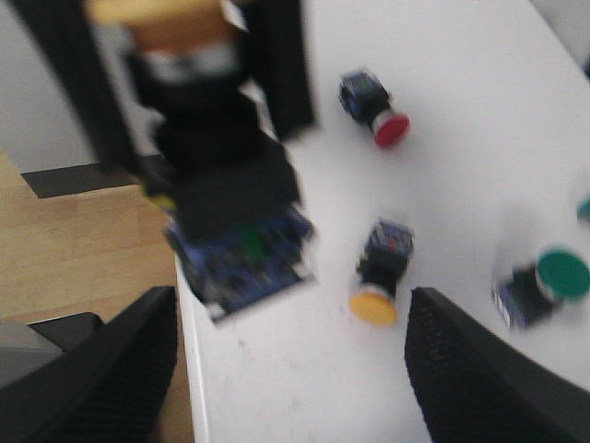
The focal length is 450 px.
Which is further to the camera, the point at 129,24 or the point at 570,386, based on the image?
the point at 129,24

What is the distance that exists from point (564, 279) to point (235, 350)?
251 mm

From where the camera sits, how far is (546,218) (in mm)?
437

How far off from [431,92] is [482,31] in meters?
0.124

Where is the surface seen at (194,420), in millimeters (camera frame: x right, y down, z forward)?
(-70, 152, 332)

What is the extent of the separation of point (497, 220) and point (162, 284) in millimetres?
913

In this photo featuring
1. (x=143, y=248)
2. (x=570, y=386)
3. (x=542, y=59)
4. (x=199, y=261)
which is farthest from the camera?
(x=143, y=248)

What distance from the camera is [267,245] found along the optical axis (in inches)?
7.24

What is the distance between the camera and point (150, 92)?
15.9 centimetres

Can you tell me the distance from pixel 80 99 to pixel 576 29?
2.019 ft

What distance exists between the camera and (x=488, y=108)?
1.612ft

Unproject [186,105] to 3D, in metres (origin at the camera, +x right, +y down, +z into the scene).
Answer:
(-0.037, -0.037, 0.160)

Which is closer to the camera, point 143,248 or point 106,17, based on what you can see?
point 106,17

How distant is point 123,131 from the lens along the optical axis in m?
0.127

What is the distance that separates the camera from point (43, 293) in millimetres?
1121

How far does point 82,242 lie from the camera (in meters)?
1.194

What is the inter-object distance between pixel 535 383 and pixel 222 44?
0.129 meters

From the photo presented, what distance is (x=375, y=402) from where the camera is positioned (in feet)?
1.144

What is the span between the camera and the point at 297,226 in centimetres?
18.6

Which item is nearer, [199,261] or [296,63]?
[296,63]

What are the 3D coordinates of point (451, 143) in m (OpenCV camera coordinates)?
(0.163, -0.069, 0.465)

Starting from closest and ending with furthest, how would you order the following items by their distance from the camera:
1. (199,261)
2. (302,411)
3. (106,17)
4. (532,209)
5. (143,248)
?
(106,17) → (199,261) → (302,411) → (532,209) → (143,248)

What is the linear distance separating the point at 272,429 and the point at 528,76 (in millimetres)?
459
